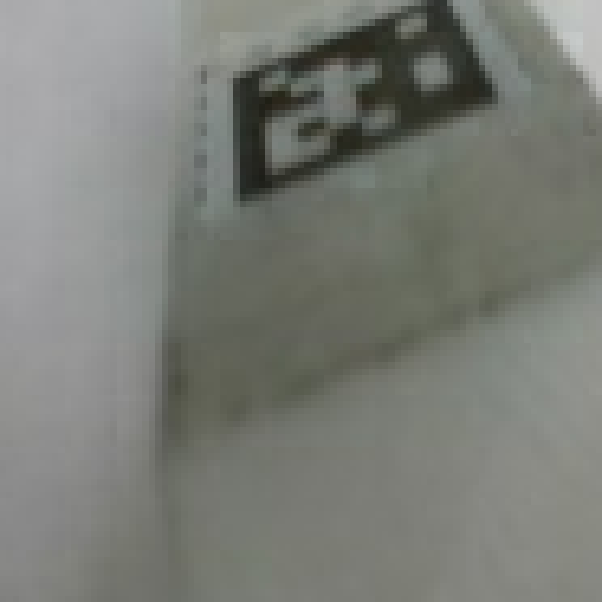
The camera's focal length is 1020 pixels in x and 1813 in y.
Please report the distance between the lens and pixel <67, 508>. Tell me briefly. Maybe 15.9 cm.
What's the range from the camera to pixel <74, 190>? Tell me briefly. Roughly 14.9 cm from the viewpoint.
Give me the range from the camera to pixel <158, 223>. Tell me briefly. It's about 15.0 cm away.
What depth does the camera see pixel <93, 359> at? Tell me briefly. Close to 15.4 cm.
